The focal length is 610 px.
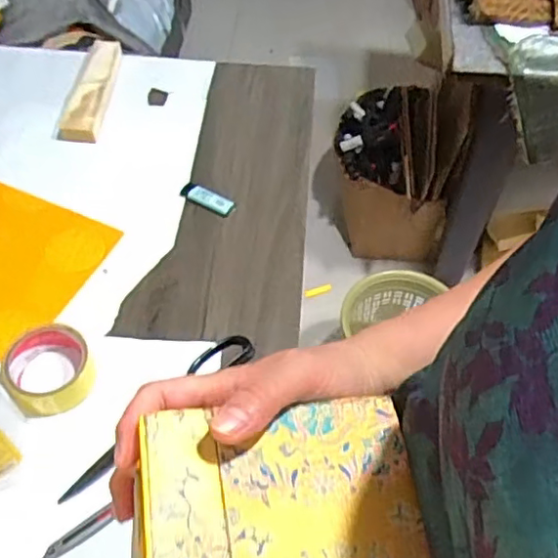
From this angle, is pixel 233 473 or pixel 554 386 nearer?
pixel 554 386

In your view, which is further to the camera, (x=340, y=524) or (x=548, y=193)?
(x=548, y=193)

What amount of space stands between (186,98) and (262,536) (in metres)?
0.937

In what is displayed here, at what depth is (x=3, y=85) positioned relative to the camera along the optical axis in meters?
1.098

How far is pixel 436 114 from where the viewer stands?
1358mm

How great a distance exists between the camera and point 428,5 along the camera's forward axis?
102.44 inches

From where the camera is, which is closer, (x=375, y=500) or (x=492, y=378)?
(x=492, y=378)

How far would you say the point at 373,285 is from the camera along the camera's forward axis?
1324mm

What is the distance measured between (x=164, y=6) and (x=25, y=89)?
0.757 m

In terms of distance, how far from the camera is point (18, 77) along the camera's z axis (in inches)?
42.67

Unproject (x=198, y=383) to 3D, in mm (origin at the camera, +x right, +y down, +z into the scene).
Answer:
(-42, 55, 321)

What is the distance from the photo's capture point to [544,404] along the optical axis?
6.65 inches

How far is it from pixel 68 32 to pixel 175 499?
4.145ft

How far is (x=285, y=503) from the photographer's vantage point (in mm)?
267

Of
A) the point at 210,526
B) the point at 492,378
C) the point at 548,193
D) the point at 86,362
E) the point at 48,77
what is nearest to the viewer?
the point at 492,378

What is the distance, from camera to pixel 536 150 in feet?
3.766

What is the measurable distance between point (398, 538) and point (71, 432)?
1.685 ft

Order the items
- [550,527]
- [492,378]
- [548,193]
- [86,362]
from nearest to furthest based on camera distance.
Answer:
[550,527]
[492,378]
[86,362]
[548,193]

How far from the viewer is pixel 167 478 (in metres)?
0.265

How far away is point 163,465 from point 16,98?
101.5 centimetres

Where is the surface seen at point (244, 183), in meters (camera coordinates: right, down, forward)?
(-0.048, -0.135, 0.861)

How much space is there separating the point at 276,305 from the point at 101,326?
0.685 feet

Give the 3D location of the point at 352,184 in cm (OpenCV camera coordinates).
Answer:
(18.7, -24.2, 156.3)
